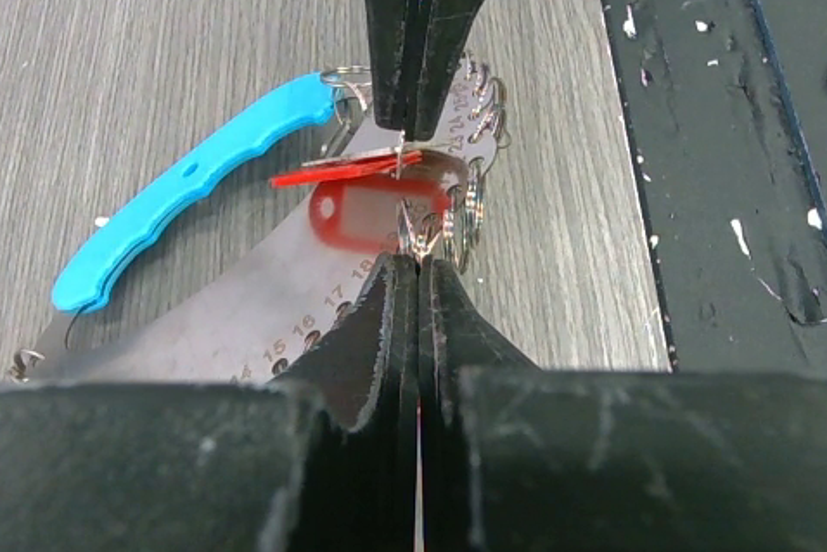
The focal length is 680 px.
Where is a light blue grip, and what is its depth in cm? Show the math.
Location: (301, 102)
Opposite edges: (54, 305), (323, 82)
Span in the image = sqrt((323 - 54)**2 + (305 - 82)**2) = 349 px
Real span ~ 11.3 cm
Distance from the camera = focal length * real span / span in the image = 680 * 11.3 / 349 = 22.0 cm
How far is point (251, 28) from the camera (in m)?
0.273
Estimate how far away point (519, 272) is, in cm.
22.8
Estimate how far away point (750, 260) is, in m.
0.228
